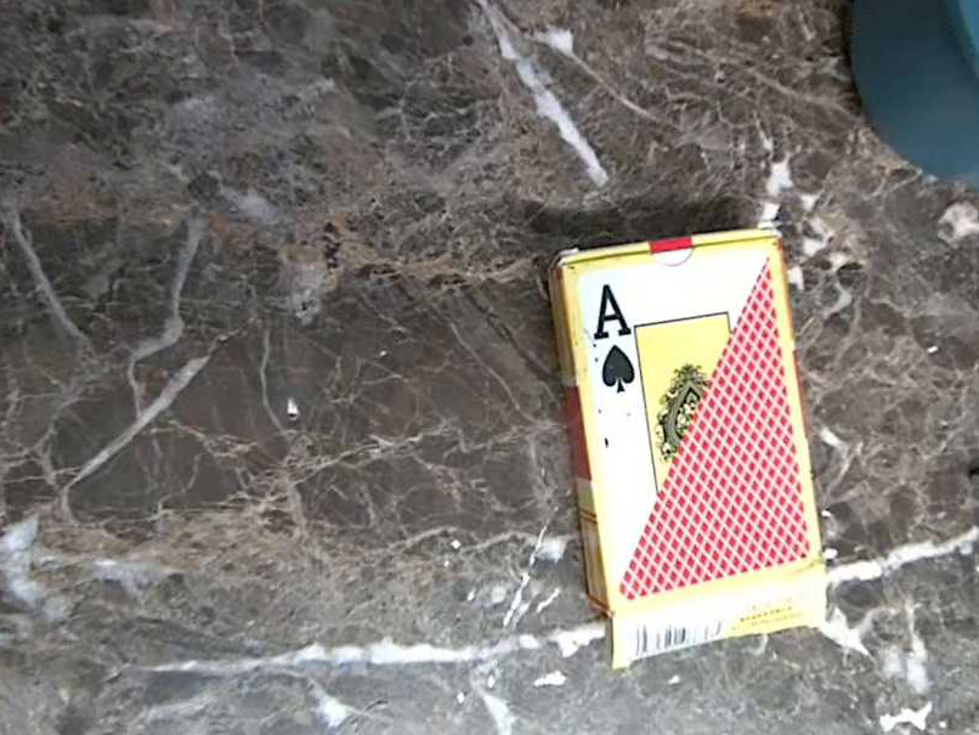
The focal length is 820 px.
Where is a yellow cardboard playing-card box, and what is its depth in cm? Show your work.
Pixel: (669, 312)
Edges: (573, 462), (805, 433)
Span in pixels = √((805 − 573)² + (462 − 433)²) = 234 px
Actual span ≈ 6.8 cm
Distance from the camera = focal length × actual span / span in pixels = 820 × 6.8 / 234 = 23.8 cm
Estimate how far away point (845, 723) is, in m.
0.25
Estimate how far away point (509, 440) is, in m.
0.23
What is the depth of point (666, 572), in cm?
22.2
